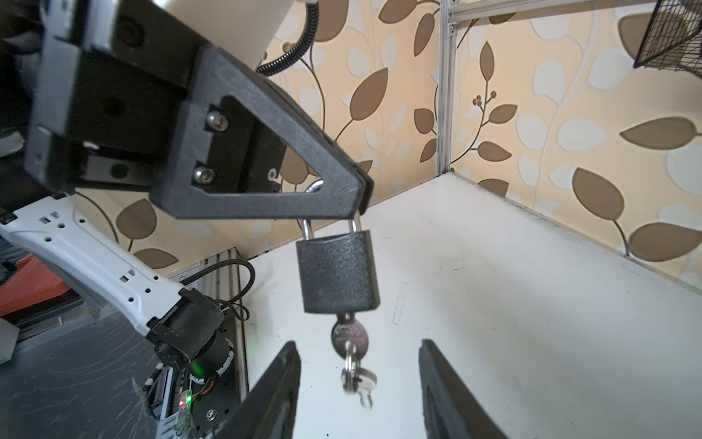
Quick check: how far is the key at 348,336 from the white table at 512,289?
approx 47.3 centimeters
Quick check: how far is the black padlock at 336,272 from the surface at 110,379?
approx 61.2 centimeters
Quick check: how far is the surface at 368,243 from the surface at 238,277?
approx 60.3 centimeters
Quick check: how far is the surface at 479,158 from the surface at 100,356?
approx 100.4 centimeters
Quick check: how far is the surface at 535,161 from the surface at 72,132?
approx 74.6 centimeters
